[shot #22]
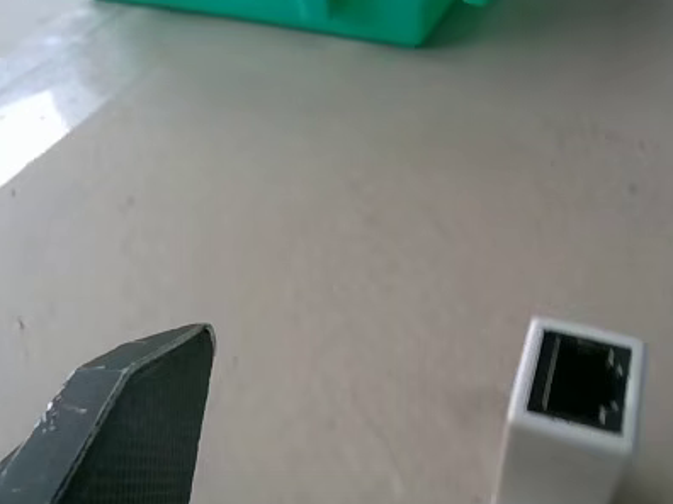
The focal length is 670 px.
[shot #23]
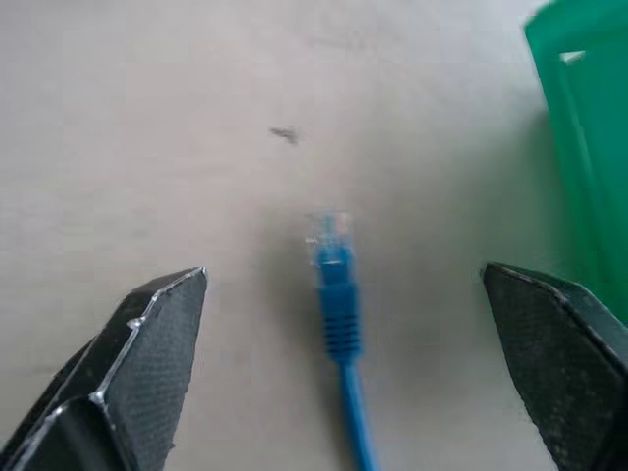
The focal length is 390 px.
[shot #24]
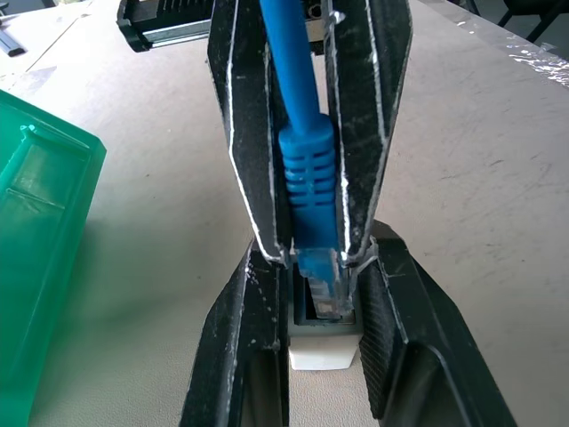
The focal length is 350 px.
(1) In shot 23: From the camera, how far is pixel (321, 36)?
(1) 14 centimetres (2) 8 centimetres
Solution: (1) 14 centimetres
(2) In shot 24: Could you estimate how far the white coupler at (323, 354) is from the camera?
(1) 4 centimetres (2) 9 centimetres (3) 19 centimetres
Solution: (2) 9 centimetres
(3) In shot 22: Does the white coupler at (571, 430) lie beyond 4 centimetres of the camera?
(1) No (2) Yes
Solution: (2) Yes
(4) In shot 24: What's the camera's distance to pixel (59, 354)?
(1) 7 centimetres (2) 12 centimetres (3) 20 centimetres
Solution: (2) 12 centimetres
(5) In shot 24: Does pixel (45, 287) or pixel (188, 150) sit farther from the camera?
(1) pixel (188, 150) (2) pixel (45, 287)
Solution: (1) pixel (188, 150)
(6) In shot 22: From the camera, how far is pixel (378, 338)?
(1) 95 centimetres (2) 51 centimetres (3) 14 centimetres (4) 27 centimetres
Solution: (3) 14 centimetres
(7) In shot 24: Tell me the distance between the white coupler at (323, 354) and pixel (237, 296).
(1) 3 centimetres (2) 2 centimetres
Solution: (1) 3 centimetres
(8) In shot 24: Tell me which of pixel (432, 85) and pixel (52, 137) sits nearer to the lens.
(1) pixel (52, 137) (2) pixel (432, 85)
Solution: (1) pixel (52, 137)
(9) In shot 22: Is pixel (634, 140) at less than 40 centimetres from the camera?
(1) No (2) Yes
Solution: (2) Yes
